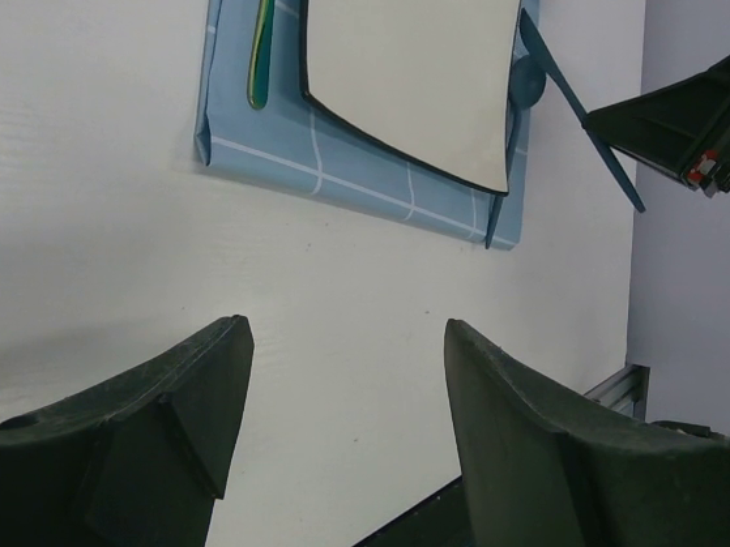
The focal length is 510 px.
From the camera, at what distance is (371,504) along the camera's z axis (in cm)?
34.0

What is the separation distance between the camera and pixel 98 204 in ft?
0.65

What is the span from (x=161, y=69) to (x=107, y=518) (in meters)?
0.19

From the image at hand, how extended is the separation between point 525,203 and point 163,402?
438 mm

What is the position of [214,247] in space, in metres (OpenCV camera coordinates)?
(-0.070, -0.012, 0.238)

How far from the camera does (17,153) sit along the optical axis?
0.579 feet

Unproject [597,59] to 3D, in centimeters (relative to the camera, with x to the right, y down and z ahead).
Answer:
(27.1, -24.9, 59.0)

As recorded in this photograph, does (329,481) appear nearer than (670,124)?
Yes

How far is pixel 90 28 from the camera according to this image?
0.625ft

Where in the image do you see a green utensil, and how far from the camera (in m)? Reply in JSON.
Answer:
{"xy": [261, 30], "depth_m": 0.244}

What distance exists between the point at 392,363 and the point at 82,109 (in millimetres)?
233

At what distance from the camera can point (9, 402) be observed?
0.18m

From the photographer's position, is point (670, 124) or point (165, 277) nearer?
point (165, 277)

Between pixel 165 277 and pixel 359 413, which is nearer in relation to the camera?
pixel 165 277

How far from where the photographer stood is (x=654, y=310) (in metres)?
0.80

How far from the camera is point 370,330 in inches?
12.80

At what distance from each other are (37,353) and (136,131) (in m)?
0.09

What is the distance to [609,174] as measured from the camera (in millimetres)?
646
